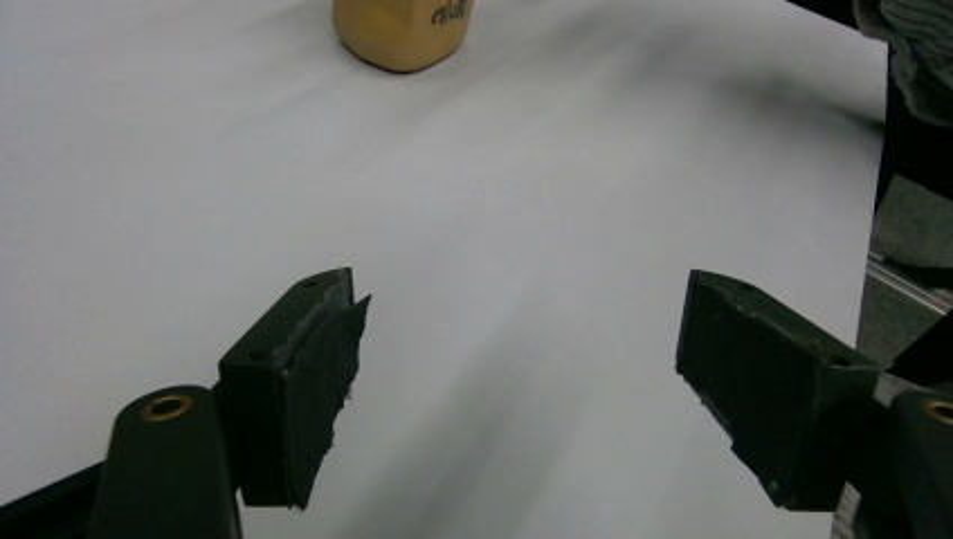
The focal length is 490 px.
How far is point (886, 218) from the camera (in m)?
1.27
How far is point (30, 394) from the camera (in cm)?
15.6
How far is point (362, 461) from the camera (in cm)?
16.2
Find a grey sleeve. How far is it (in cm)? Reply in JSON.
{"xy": [911, 43], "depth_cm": 30.5}
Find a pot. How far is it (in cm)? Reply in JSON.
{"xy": [403, 32], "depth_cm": 26.3}
